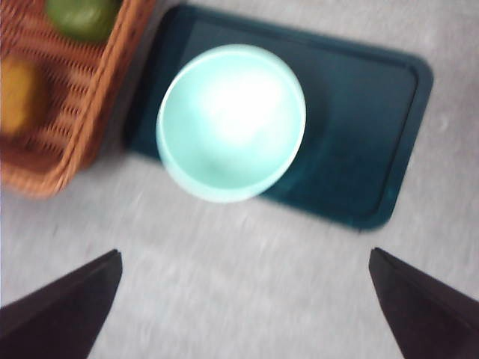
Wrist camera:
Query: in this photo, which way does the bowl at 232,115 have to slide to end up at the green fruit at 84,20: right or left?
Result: left
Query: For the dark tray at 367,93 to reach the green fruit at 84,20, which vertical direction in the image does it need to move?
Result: up
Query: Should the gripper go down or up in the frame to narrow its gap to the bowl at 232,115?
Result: up
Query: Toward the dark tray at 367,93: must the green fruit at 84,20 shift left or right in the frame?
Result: right
